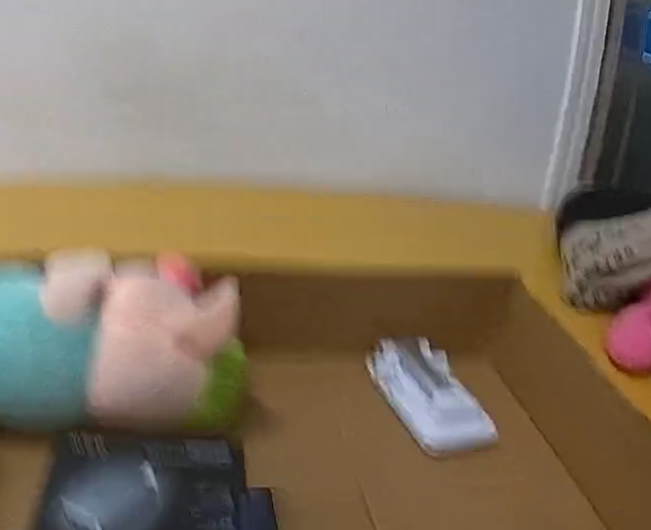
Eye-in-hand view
**nearer the camera? the surface at <264, 129> or the surface at <489, 319>
[A] the surface at <489, 319>
[B] the surface at <264, 129>**
[A]

**Which sits closer to the camera, the surface at <350, 374> or the surface at <189, 351>, in this frame?
[A] the surface at <350, 374>
[B] the surface at <189, 351>**
[B]

**For this image, determine the depth of the surface at <526, 113>.
[A] 48.8 centimeters
[B] 105.6 centimeters**
[B]

**Please estimate how far the surface at <504, 175> lies from the surface at <489, 319>.
[A] 63.9 centimeters
[B] 118.8 centimeters**
[A]

**Given 29 centimeters, is the surface at <318, 369> nearer the camera than that?
[A] Yes
[B] No**
[B]

**What distance separates the surface at <264, 129> from the surface at <526, 113>?
[A] 48.7 centimeters
[B] 320.7 centimeters
[C] 171.1 centimeters
[D] 91.2 centimeters**
[A]

